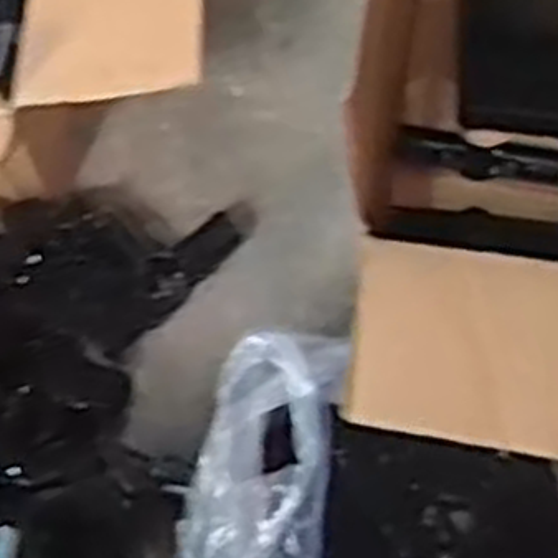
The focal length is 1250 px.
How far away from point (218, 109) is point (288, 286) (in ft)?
0.499

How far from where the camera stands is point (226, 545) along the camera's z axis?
753 mm

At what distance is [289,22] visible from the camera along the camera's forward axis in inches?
40.87

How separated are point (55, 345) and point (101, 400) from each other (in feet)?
0.177

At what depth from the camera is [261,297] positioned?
3.113ft

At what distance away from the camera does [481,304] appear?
2.476ft

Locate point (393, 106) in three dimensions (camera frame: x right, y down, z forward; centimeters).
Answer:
(8.8, -13.2, 94.5)

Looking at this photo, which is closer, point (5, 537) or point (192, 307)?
point (5, 537)

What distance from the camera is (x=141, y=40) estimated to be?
845 mm

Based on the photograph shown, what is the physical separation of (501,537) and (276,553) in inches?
7.40

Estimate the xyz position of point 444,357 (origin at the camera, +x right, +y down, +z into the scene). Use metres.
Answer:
(0.097, 0.045, 0.733)

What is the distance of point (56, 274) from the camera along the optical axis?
89.1 centimetres

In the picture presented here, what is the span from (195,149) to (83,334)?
175mm

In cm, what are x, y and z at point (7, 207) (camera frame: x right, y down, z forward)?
(-20.2, -5.4, 94.3)

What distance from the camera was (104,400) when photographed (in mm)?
852

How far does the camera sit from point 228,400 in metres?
0.786

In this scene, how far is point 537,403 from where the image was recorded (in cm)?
70.9

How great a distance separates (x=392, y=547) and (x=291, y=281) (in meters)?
0.214

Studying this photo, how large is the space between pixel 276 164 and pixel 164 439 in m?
0.231
